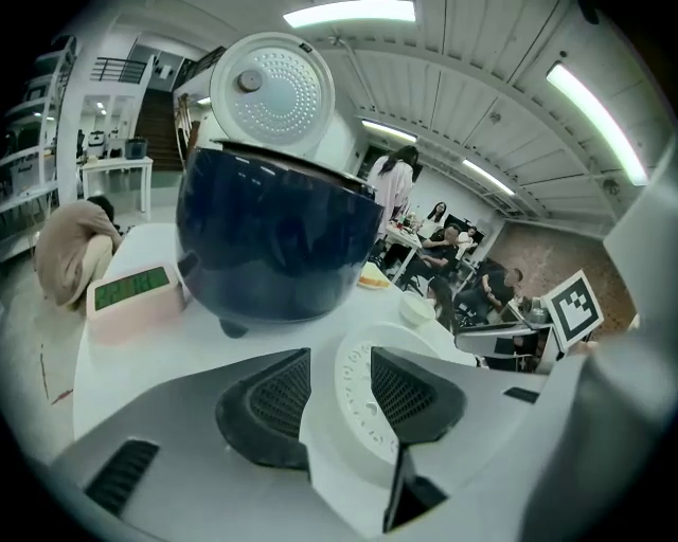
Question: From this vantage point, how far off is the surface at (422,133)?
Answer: 245cm.

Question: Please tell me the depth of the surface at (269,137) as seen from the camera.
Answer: 24cm.

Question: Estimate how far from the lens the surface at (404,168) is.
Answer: 117cm.

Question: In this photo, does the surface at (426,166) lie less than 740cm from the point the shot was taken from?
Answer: Yes.

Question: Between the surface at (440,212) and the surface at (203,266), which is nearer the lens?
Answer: The surface at (203,266).

